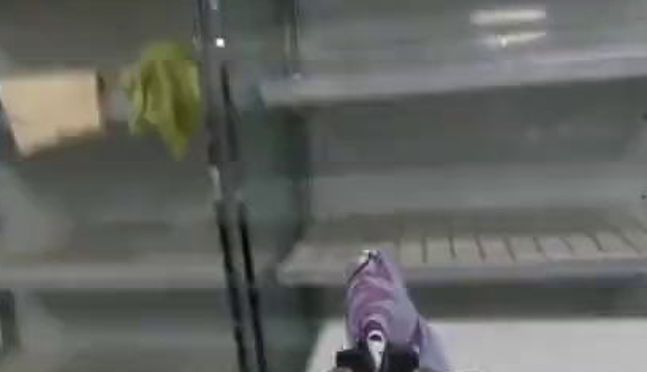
[request] quick q: the shelving at <518, 233> under 200 centimeters from the cam? (Y/N)
[reply] Y.
[request] is the camera less than 230 centimeters away from the spot at <331, 295>
(Y/N)
[reply] Y.
[request] Taking depth into account, what's the distance between the shelving at <518, 233> and the spot at <407, 255>? Use a full sentence.
[reply] Measured point to point, the shelving at <518, 233> and the spot at <407, 255> are 27 centimeters apart.
[request] Depth of the spot at <624, 102> from the viewer? Use a full sentence.
[reply] From the viewpoint of this photo, the spot at <624, 102> is 124 centimeters away.
[request] What depth does the camera see the spot at <138, 46> at? Use a full sentence.
[reply] The estimated depth of the spot at <138, 46> from the camera is 143 centimeters.
[request] The spot at <385, 94> is how far from the spot at <138, 46>? Use a full sentence.
[reply] Taking depth into account, the spot at <138, 46> and the spot at <385, 94> are 77 centimeters apart.
[request] In this image, is the spot at <385, 94> over 170 centimeters away from the camera? (Y/N)
[reply] N.
[request] Find the distance between the spot at <97, 325> and the camera. Use a full sentence.
[reply] The camera sees the spot at <97, 325> at a depth of 157 centimeters.
